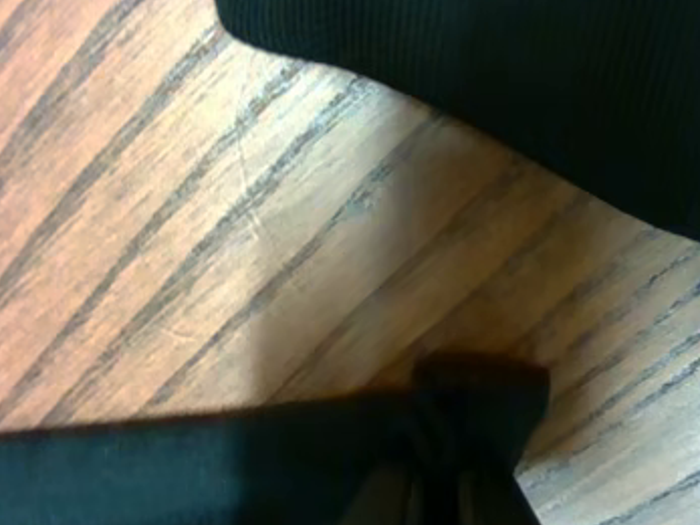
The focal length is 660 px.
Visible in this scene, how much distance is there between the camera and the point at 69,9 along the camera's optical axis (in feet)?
0.318

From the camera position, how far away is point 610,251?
87 mm

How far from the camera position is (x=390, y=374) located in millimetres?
99

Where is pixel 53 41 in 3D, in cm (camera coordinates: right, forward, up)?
(-4.2, 9.9, 3.2)

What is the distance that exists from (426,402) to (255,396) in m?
0.027

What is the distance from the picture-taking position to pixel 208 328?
0.343ft

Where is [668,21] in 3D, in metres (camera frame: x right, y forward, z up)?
(0.035, 0.067, 0.027)

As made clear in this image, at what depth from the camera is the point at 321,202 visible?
95 mm

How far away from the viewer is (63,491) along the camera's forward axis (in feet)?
0.383

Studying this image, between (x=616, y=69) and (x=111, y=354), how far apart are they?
0.086 meters

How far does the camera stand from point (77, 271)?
0.107m

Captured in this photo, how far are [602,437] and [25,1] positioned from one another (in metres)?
0.105

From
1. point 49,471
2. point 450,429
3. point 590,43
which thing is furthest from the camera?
point 49,471

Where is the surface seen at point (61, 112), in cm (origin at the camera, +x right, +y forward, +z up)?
(-4.2, 10.1, 2.2)

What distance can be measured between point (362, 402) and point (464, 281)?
0.081 feet

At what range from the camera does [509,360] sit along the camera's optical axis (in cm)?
9.4

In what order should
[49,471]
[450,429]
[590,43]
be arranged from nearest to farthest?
[590,43], [450,429], [49,471]

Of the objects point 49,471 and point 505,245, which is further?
point 49,471

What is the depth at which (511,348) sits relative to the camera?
0.307 ft

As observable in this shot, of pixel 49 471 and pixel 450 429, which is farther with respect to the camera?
pixel 49 471

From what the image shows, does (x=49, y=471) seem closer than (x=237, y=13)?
No

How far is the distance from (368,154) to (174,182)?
0.097 feet

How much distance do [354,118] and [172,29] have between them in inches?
1.12
